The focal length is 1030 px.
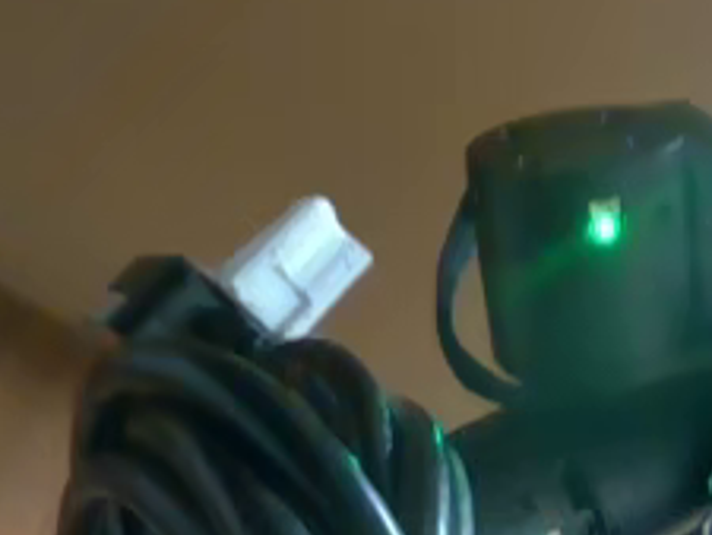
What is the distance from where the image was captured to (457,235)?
0.285m

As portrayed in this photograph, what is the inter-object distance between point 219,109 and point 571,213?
2.006 ft

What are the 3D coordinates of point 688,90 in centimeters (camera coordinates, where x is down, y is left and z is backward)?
(-14.0, -26.5, -81.6)

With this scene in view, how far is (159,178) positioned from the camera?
33.50 inches

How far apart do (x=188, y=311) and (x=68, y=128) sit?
64.6 cm

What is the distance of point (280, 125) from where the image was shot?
32.83 inches

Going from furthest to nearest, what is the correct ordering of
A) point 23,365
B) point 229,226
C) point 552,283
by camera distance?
point 229,226, point 23,365, point 552,283

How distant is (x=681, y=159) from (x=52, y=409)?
24.17 inches

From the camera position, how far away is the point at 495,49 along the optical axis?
2.657 ft

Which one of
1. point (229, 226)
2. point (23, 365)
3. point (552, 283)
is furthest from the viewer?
point (229, 226)

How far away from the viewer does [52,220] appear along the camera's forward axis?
2.834 feet

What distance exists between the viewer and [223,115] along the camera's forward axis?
0.833 meters

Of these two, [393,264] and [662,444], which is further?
[393,264]

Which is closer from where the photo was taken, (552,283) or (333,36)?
(552,283)

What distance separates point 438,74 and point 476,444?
584mm

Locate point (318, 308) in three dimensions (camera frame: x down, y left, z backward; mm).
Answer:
(10, 8, -235)

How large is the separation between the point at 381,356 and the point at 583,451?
0.635m

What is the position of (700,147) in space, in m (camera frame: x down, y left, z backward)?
(-0.029, -0.084, -0.248)

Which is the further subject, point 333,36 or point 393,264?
point 393,264

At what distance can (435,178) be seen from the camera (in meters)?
0.844

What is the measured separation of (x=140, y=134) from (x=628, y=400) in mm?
635

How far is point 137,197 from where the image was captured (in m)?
0.856

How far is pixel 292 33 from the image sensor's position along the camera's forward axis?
0.812m
